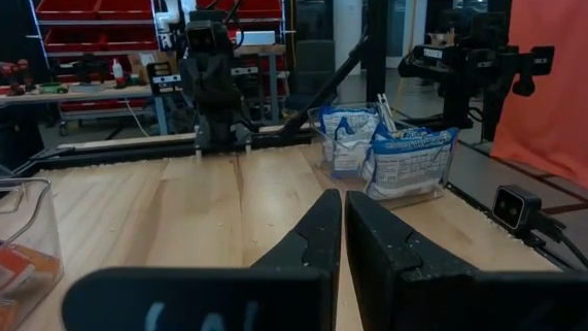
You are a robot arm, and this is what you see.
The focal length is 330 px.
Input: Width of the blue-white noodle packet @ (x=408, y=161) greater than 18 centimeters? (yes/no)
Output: No.
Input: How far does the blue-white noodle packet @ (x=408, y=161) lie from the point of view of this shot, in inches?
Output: Close to 20.0 inches.
